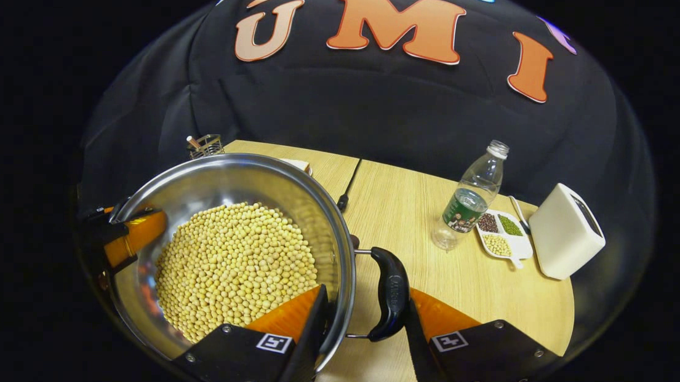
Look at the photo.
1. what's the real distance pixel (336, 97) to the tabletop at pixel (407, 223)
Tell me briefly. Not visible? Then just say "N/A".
418 mm
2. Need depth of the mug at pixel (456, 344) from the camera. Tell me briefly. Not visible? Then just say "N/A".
N/A
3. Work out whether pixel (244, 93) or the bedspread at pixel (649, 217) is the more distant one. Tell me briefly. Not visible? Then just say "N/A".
N/A
